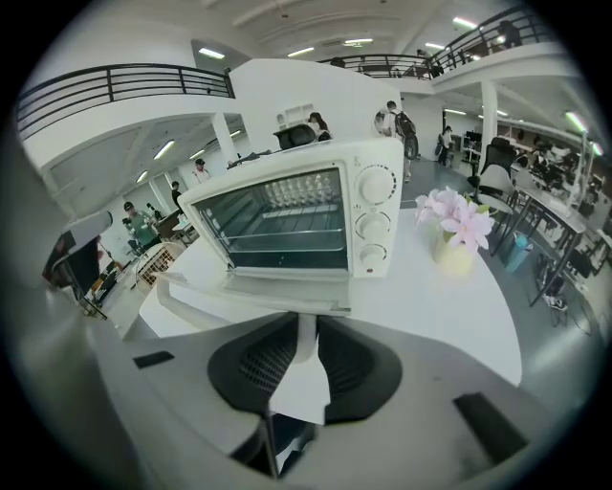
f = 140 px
[request] Depth reading at pixel (231,261)? Tell me briefly.
[reply] It's roughly 39.7 centimetres from the lens.
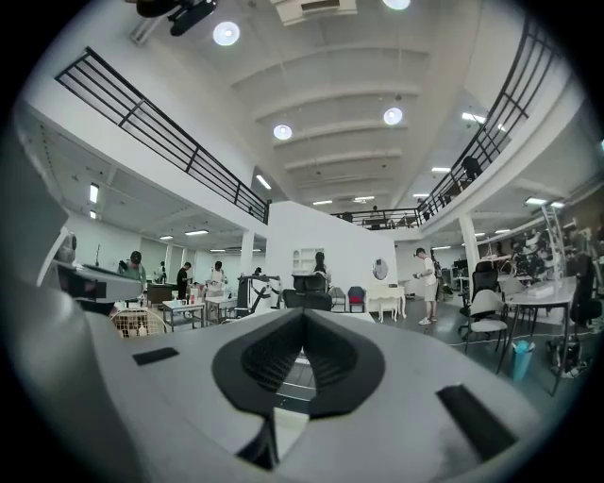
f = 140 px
[request] Depth reading at pixel (337,126)? Tell me briefly.
[reply] It's roughly 459.2 centimetres from the lens.
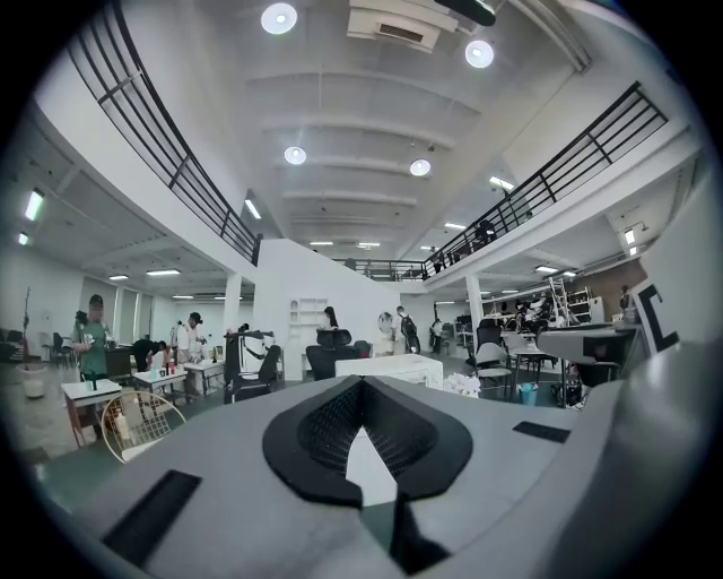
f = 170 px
[request] Depth reading at pixel (232,330)? Tell me briefly.
[reply] It's roughly 296.1 centimetres from the lens.
